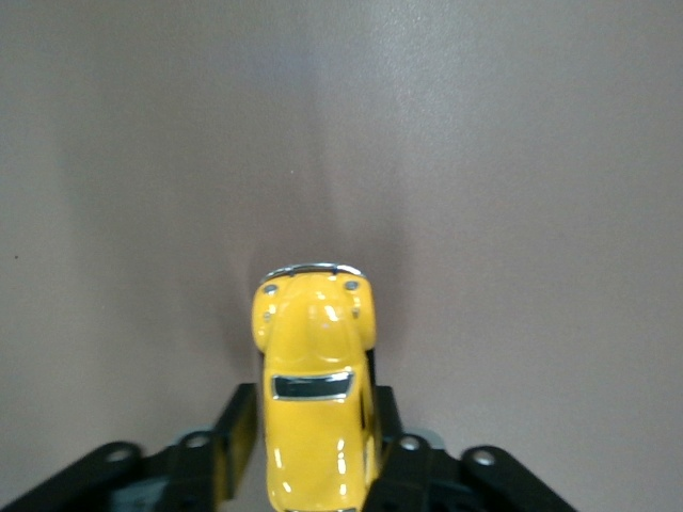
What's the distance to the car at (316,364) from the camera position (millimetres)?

roughly 140 millimetres

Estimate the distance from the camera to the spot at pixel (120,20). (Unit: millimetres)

roughly 165 millimetres

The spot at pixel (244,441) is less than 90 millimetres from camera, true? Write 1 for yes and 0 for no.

0

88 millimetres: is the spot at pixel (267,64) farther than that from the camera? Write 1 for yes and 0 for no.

1

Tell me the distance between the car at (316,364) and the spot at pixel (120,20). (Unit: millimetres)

roughly 156 millimetres

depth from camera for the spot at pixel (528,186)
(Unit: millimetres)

roughly 166 millimetres

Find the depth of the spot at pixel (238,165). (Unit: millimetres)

roughly 168 millimetres

